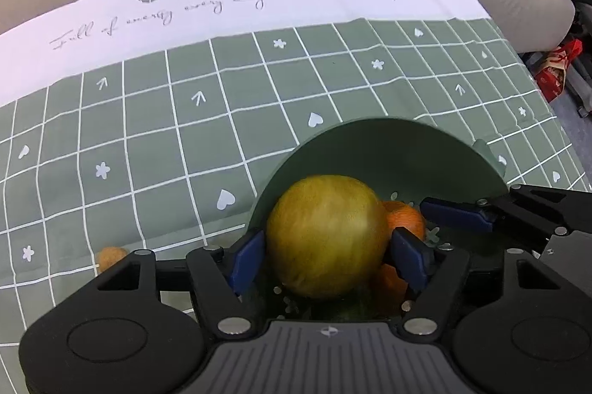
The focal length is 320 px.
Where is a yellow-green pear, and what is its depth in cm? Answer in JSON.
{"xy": [327, 236], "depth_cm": 12.7}
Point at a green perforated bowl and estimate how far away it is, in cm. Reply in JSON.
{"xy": [391, 147], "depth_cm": 21.5}
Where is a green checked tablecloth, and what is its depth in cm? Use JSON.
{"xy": [157, 138], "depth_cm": 23.7}
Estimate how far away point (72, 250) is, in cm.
17.9
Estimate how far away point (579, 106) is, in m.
1.16
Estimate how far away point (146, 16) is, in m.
0.29
